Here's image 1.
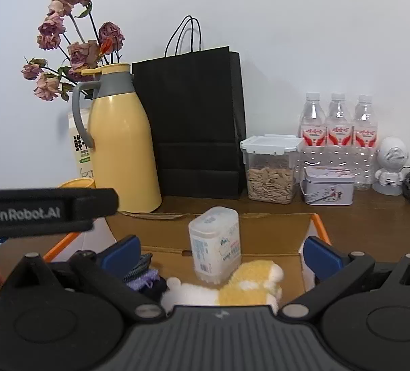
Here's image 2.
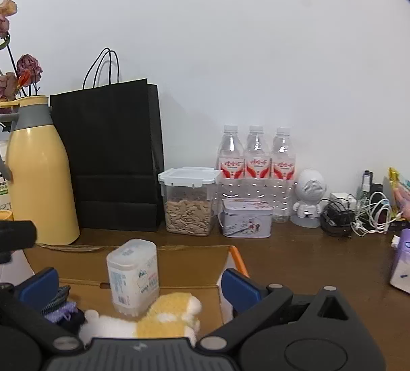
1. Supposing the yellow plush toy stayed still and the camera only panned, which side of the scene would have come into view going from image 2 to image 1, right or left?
left
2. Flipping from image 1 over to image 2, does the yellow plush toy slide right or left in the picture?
left
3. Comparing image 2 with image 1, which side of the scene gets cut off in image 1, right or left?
right
